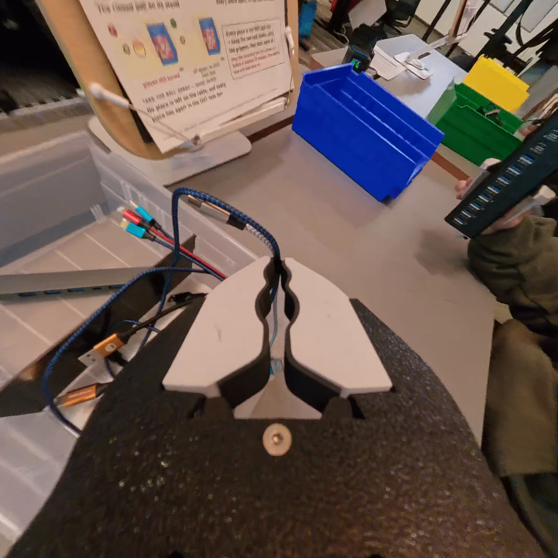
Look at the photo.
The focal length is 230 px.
### Which of the two, the spot at (323, 482) or the spot at (336, 369), is further from the camera?
the spot at (336, 369)

### So how far away from us is the spot at (171, 397) in this picture (inches)?
around 2.4 inches

### From where the camera stands, is the spot at (525, 373) or the spot at (219, 67) closer?
the spot at (219, 67)

### Figure out whether the spot at (479, 243) or the spot at (208, 93) is nearer the camera.
the spot at (208, 93)

